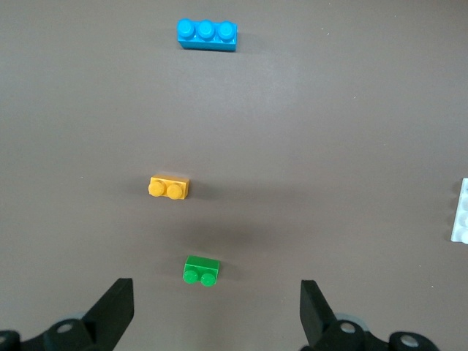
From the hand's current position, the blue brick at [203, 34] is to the left.
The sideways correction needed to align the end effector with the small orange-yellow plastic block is ten centimetres left.
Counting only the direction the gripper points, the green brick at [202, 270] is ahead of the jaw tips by thirty-five centimetres.
